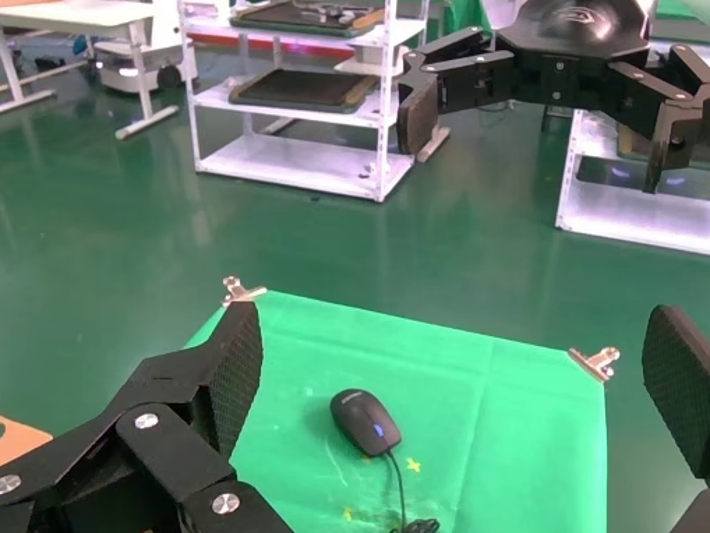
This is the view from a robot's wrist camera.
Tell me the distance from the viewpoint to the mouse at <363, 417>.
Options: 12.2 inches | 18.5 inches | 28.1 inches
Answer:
28.1 inches
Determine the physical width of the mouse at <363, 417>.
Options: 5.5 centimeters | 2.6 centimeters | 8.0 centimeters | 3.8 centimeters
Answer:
5.5 centimeters
